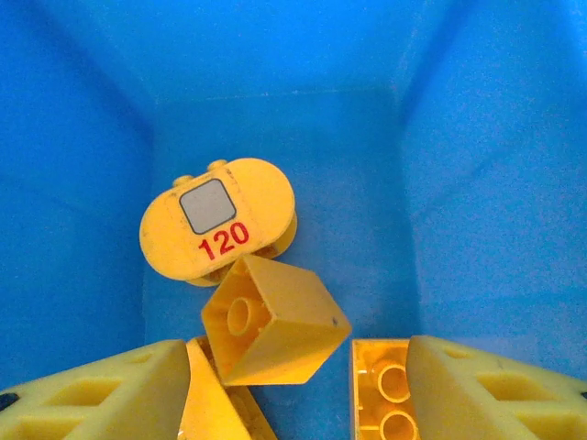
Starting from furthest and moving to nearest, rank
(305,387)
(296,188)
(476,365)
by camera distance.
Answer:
(296,188)
(305,387)
(476,365)

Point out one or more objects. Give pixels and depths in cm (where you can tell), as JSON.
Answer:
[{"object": "studs-up brick", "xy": [384, 389], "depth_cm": 13.0}, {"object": "blue floor", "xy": [275, 128], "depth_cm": 18.4}, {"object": "tilted brick", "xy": [271, 321]}]

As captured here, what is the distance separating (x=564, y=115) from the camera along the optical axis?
0.237 feet

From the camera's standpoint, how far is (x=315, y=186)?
176 mm

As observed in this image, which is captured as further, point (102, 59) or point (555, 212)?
point (102, 59)

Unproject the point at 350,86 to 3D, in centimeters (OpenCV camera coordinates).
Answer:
(2.9, -6.8, 18.2)

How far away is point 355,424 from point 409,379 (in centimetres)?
5.1

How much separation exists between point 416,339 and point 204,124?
0.147 meters

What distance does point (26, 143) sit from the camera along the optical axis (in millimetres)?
101

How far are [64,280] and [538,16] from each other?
0.482ft

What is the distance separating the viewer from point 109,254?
14.0 centimetres

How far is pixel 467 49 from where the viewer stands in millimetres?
109

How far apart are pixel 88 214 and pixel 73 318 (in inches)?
1.44

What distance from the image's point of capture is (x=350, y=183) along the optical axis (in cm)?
17.5

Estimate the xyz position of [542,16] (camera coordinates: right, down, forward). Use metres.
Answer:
(0.053, -0.044, 0.076)

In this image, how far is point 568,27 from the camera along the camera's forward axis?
0.070 meters

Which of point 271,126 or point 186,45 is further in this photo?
point 271,126

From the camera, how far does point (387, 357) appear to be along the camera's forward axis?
13.6 cm
